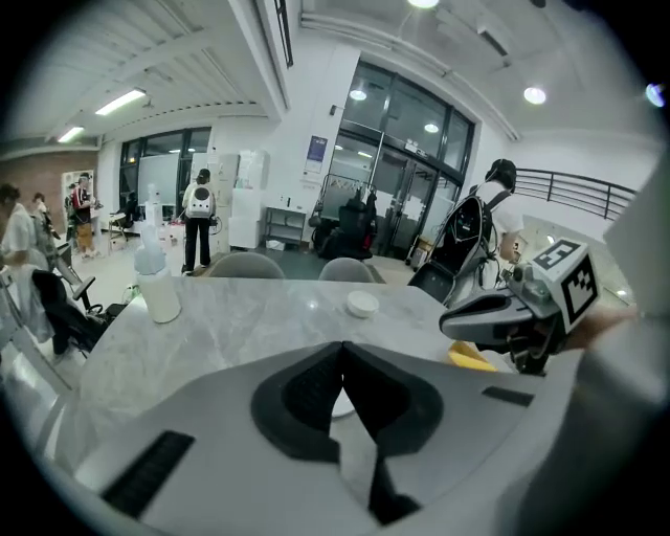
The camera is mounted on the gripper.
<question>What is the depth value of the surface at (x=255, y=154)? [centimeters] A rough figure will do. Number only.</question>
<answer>211</answer>
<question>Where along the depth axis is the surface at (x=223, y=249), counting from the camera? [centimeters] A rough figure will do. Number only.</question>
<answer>253</answer>
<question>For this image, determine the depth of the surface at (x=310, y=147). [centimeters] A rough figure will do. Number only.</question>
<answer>248</answer>
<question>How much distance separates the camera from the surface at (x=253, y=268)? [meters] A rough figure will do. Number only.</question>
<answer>0.56</answer>
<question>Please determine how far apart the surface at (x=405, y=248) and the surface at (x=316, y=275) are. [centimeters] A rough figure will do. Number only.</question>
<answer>263</answer>
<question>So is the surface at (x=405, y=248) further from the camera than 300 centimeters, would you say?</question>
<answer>yep</answer>
